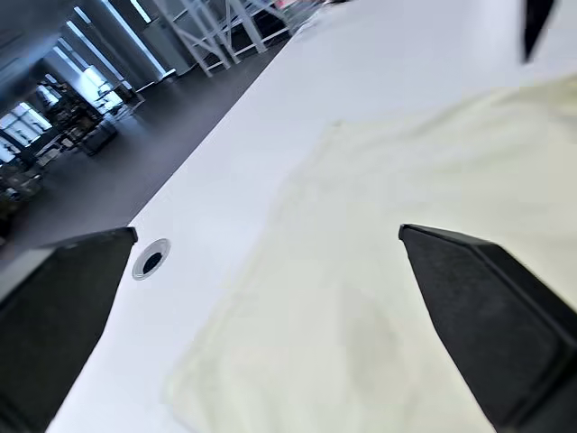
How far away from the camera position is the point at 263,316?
22.6cm

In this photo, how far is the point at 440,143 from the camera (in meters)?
0.25

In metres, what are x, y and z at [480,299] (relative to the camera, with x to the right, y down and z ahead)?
(0.044, 0.016, 0.062)

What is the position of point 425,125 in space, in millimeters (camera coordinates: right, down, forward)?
(137, -101, 271)

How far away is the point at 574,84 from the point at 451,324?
0.27 meters

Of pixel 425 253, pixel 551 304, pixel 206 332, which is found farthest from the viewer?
pixel 206 332

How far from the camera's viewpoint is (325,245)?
239mm

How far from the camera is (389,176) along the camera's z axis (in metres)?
0.25

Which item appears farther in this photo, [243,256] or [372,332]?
[243,256]

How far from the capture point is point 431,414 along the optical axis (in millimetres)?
142

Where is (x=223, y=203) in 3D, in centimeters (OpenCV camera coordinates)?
(-8.6, -3.3, 36.7)

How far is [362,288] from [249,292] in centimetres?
10.4

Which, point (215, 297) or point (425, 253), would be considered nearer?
point (425, 253)

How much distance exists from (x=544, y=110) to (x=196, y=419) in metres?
0.36

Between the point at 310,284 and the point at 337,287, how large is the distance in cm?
2.4

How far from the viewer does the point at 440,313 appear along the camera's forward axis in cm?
7.7

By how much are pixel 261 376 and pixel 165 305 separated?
15.3 cm

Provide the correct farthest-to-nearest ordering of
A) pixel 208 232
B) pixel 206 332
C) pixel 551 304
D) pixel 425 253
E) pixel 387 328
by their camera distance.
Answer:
pixel 208 232, pixel 206 332, pixel 387 328, pixel 425 253, pixel 551 304

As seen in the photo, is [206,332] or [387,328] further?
[206,332]

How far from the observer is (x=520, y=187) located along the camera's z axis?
0.19 metres

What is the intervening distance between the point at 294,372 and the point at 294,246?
10.6 centimetres

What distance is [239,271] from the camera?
0.896ft

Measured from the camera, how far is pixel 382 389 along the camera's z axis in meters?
0.16
